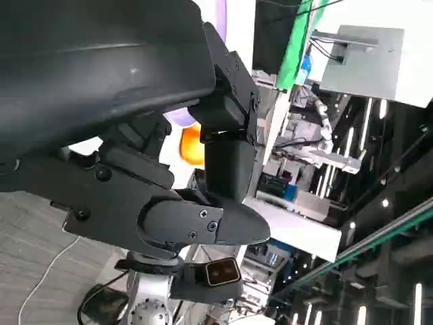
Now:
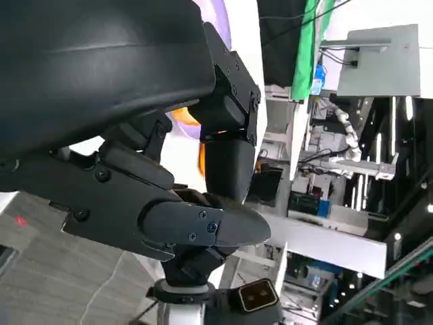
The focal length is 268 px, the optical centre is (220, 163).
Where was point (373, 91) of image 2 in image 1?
[353, 90]
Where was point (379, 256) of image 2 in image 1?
[333, 241]
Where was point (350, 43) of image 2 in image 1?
[339, 38]
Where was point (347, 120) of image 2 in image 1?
[325, 112]
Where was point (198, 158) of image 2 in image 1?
[180, 142]
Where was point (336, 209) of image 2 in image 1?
[302, 194]
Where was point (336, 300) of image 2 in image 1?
[289, 277]
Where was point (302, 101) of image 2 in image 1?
[285, 91]
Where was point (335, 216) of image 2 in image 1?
[300, 201]
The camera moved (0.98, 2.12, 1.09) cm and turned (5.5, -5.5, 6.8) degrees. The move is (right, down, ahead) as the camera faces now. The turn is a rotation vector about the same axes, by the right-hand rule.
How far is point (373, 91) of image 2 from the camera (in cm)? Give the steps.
Same point in image 1: (353, 90)
Lens distortion: small
With the camera's turn undone = (353, 90) rotated by (-5.5, 5.5, -6.8) degrees = (374, 97)
Disparity in y = 97 − 91 = 6 px, too small to triangulate
Estimated depth ≈ 114.6 cm
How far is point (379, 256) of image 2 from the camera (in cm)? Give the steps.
Same point in image 1: (333, 241)
Lens distortion: small
With the camera's turn undone = (333, 241) rotated by (-5.5, 5.5, -6.8) degrees = (380, 258)
Disparity in y = 258 − 256 = 2 px, too small to triangulate
Estimated depth ≈ 233.5 cm
